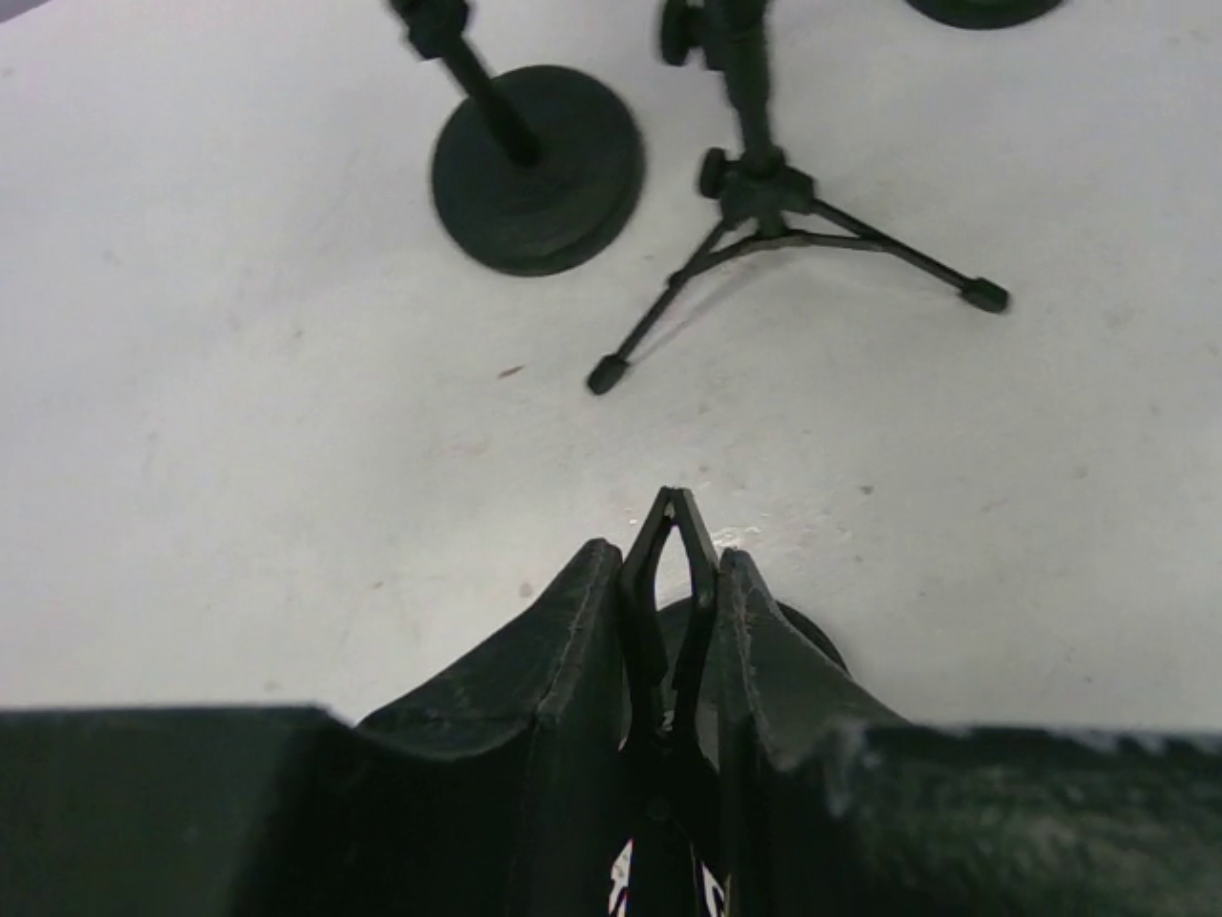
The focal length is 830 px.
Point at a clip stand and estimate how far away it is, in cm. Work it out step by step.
Pixel: (541, 148)
Endpoints: (439, 144), (624, 107)
Span in the image = sqrt((624 - 439)**2 + (144 - 107)**2) = 189 px
True span ~ 9.9 cm
Depth = focal length * true span / span in the image = 830 * 9.9 / 189 = 43.5 cm
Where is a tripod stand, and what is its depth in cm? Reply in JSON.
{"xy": [758, 190], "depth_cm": 34.4}
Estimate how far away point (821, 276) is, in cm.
40.3
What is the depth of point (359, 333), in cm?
43.6
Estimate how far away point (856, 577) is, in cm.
37.3
